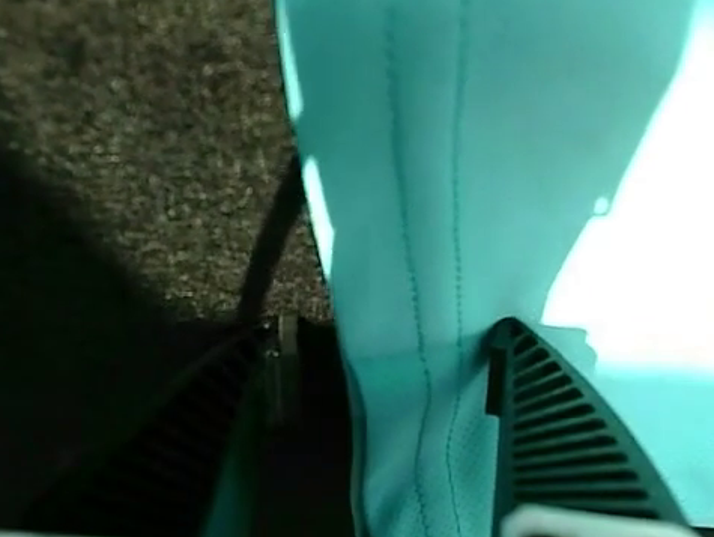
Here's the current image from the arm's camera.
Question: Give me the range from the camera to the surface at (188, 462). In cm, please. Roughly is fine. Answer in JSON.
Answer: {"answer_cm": 9}

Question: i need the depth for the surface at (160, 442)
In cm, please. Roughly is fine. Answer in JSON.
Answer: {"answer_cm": 10}

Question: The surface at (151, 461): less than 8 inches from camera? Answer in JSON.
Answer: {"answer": true}

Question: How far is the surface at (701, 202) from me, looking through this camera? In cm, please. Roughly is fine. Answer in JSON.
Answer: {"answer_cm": 13}

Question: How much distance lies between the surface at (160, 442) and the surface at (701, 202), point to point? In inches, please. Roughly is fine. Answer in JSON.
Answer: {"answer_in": 4}

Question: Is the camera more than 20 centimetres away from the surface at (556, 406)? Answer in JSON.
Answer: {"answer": false}

